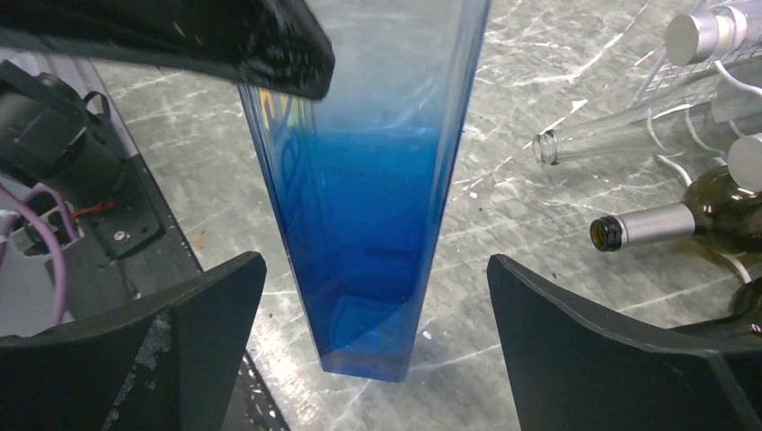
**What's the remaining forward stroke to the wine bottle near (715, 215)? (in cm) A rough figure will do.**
Around 11 centimetres to go.

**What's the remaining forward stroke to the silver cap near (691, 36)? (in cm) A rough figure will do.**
Around 16 centimetres to go.

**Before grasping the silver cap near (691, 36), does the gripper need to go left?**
Nope

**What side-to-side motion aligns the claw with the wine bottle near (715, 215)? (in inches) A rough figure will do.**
10 inches right or so.

